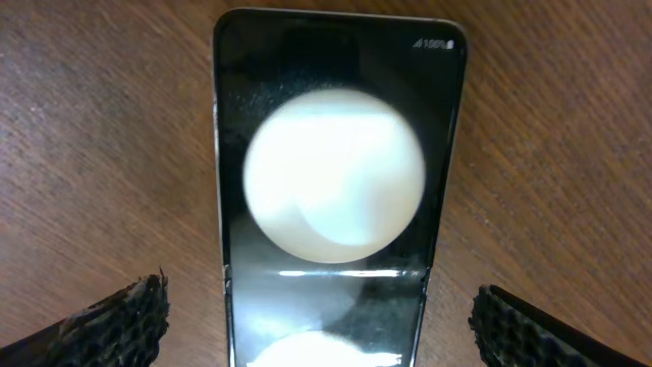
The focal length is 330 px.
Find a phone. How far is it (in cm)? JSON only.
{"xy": [338, 83], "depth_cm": 9.7}
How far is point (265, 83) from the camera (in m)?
0.10
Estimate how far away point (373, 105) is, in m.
0.10
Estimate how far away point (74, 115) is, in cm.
10.4
